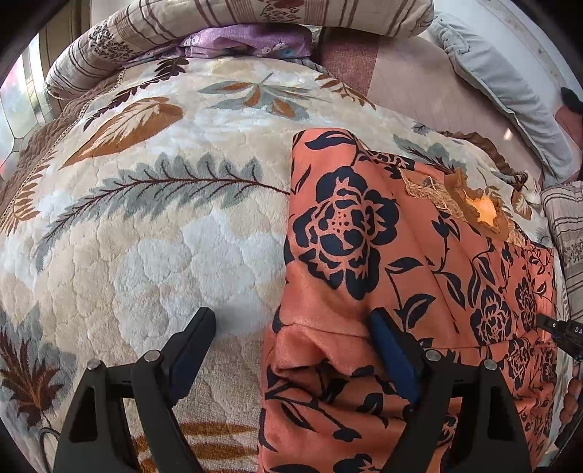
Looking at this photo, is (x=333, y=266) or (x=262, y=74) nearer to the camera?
(x=333, y=266)

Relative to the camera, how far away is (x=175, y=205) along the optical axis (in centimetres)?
14.4

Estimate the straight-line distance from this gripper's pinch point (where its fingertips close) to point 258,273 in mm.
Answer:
29

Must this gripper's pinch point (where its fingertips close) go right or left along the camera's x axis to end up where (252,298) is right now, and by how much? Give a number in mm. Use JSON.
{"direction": "left", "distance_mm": 22}

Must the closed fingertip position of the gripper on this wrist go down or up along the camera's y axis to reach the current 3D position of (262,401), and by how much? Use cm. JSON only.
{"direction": "down", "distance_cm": 4.3}

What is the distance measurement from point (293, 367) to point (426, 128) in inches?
17.14

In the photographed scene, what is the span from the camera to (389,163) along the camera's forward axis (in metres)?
0.198

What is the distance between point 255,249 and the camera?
14.2 centimetres

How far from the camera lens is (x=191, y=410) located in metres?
0.086

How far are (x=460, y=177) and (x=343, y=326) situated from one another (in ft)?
0.871

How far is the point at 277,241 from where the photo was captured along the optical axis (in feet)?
0.486

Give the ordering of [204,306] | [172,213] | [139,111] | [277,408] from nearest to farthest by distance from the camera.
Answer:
[277,408]
[204,306]
[172,213]
[139,111]

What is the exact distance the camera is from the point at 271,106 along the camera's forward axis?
0.232 m

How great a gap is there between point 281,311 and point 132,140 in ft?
0.739

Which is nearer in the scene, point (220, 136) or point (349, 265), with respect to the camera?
point (349, 265)

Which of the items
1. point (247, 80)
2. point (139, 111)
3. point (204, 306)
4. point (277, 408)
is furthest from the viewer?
point (247, 80)

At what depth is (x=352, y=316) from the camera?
99 mm

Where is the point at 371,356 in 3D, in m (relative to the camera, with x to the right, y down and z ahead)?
(0.038, 0.050, 0.092)

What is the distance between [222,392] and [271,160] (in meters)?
0.176

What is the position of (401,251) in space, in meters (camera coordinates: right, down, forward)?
(0.067, 0.001, 0.124)

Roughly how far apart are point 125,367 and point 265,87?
333 millimetres

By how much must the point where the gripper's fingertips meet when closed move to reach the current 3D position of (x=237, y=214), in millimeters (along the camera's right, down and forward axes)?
(-37, -59, 21)

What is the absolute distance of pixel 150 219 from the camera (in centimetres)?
13.5

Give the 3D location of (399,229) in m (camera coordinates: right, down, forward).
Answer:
(0.068, -0.013, 0.129)

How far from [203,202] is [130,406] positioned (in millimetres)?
145

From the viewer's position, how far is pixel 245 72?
26.0 cm

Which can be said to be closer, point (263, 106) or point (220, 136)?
point (220, 136)
